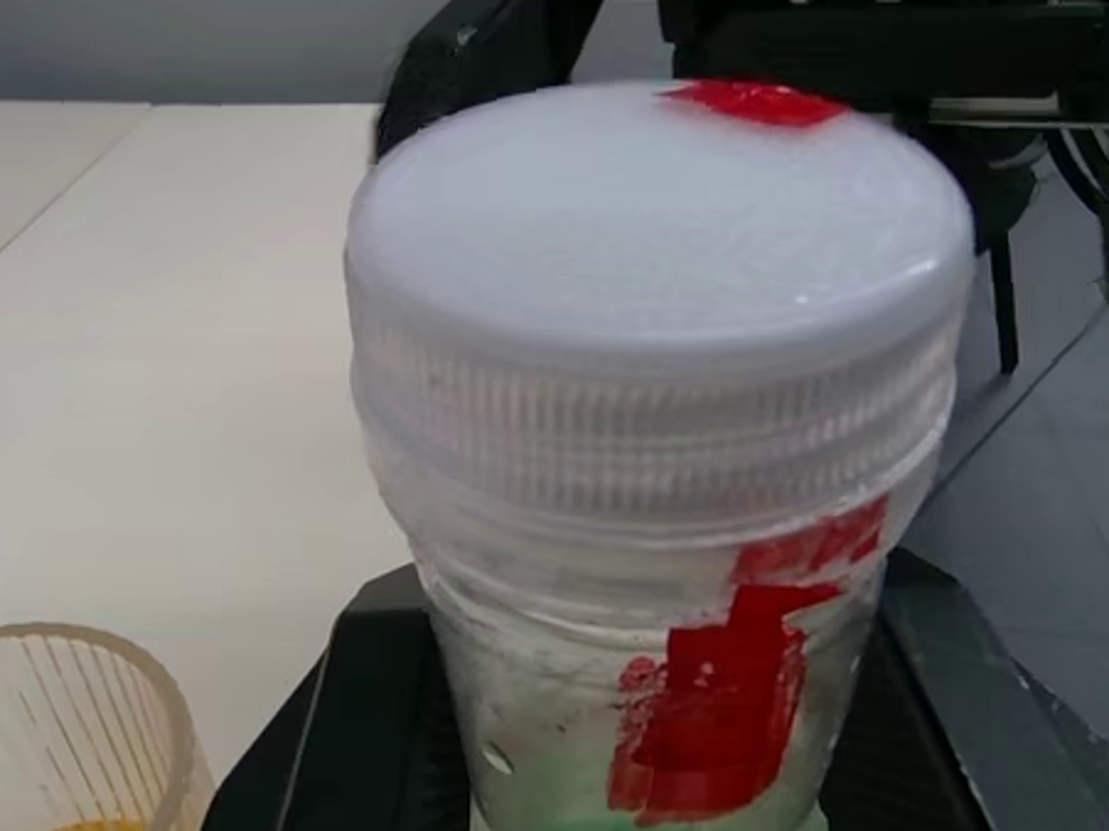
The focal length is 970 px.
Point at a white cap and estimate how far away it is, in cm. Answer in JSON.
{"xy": [539, 232], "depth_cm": 5.8}
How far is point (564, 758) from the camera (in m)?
0.07
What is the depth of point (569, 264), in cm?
5.5
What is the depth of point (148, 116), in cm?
63.4
